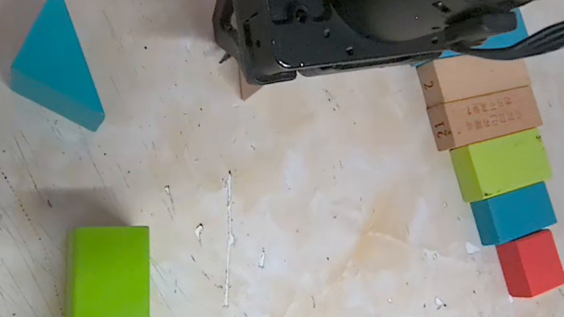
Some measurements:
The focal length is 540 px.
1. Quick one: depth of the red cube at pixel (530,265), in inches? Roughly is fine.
Looks like 12 in.
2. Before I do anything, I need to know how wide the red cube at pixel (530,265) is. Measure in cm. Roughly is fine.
Around 3 cm across.
